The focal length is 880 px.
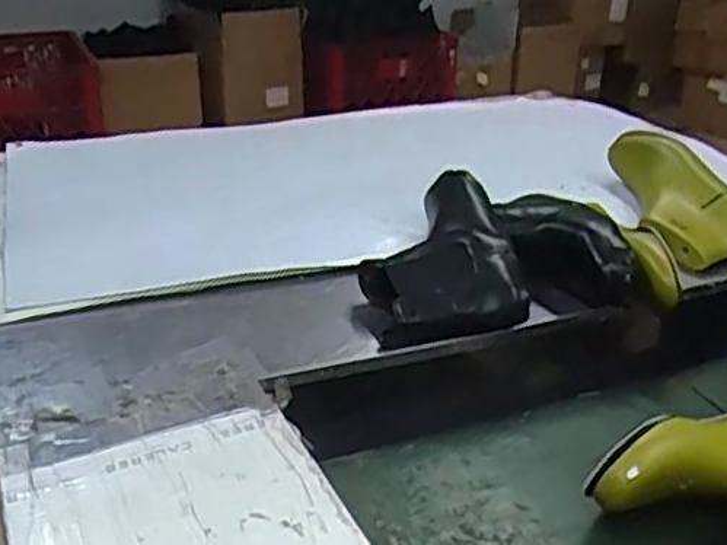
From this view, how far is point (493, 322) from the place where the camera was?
91.1cm

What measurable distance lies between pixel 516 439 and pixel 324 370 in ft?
0.628

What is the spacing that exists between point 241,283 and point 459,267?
10.12 inches

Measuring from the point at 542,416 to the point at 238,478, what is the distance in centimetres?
33.6

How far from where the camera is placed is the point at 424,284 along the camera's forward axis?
2.973 ft

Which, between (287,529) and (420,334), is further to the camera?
(420,334)

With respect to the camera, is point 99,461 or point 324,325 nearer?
point 99,461

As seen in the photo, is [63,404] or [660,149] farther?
[660,149]

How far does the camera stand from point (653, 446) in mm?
687

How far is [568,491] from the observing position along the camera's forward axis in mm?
746

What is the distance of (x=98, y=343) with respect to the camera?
2.937ft

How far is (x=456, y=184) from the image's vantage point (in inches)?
42.45

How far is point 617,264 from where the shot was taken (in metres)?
0.920

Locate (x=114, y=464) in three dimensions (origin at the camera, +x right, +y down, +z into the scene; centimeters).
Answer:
(-20.1, 15.5, 70.8)

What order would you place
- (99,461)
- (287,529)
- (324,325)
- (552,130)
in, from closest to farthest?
(287,529) → (99,461) → (324,325) → (552,130)

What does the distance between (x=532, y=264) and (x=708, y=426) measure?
291 mm

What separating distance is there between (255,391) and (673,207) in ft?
2.031

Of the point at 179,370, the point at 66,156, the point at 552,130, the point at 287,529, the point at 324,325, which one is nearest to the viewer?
the point at 287,529

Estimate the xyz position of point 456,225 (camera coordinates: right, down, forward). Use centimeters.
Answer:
(10.3, -5.2, 98.2)

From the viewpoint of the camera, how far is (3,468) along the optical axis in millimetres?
701

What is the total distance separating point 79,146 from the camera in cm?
140.9

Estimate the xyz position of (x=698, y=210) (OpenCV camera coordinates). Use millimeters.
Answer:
(415, -77, 1105)

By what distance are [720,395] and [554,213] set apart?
0.265 meters
